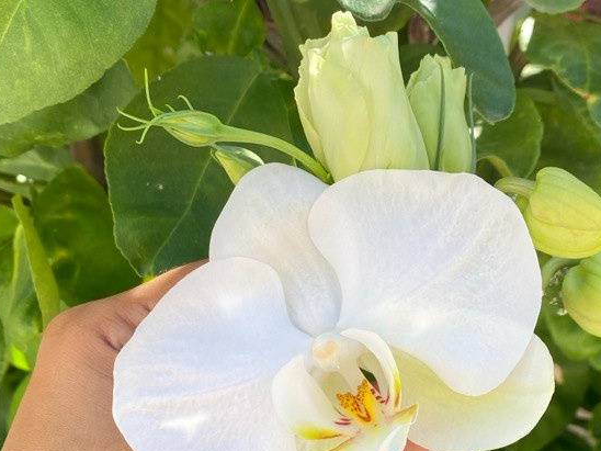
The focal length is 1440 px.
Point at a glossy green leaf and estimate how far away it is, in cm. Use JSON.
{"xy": [182, 172], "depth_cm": 37.4}
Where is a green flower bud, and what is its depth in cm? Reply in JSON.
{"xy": [358, 102], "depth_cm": 30.6}
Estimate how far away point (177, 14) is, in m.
0.505
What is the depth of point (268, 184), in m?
0.320
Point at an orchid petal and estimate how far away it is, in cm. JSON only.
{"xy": [212, 383], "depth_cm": 31.7}
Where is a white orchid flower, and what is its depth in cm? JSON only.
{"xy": [335, 348], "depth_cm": 31.8}
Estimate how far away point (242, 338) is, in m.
0.318
